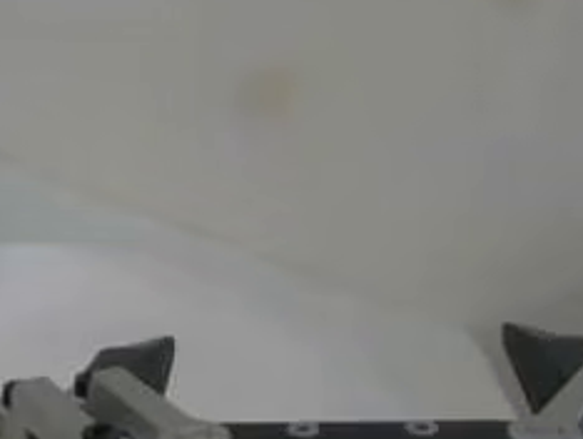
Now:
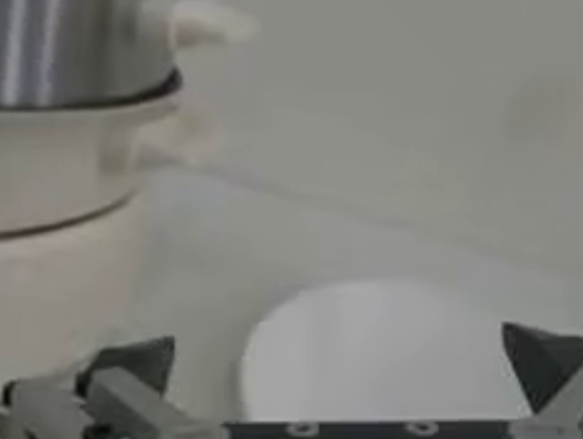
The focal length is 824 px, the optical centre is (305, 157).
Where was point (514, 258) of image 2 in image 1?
[228, 243]
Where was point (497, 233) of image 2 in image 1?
[213, 216]
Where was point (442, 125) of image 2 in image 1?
[169, 101]
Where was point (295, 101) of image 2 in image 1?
[18, 55]
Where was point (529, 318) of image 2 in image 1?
[222, 299]
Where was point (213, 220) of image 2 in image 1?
out of view
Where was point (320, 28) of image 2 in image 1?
out of view
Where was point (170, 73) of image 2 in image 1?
out of view
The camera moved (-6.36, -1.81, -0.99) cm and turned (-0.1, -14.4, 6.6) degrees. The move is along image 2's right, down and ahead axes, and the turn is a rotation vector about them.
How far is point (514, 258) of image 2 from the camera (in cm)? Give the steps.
In image 1: (228, 243)
Lens distortion: small
Without the rotation = (228, 243) rotated by (0.1, 14.4, -6.6) degrees = (446, 239)
Disparity in x = 446 - 514 = -68 px
Pixels from centre = 446 - 305 = 141 px
Depth = (focal length × move right - pixels from centre × move ahead) / disparity = (824 × (-6.36) - 141 × (-0.99)) / (-68) = (-5240.64 - (-139.59)) / (-68) = -5101.05 / (-68) = 75.0 cm
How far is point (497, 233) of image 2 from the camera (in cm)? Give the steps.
In image 1: (213, 216)
Lens distortion: small
Without the rotation = (213, 216) rotated by (0.1, 14.4, -6.6) degrees = (428, 213)
Disparity in x = 428 - 497 = -69 px
Pixels from centre = 428 - 305 = 123 px
Depth = (focal length × move right - pixels from centre × move ahead) / disparity = (824 × (-6.36) - 123 × (-0.99)) / (-69) = (-5240.64 - (-121.77)) / (-69) = -5118.87 / (-69) = 74.2 cm
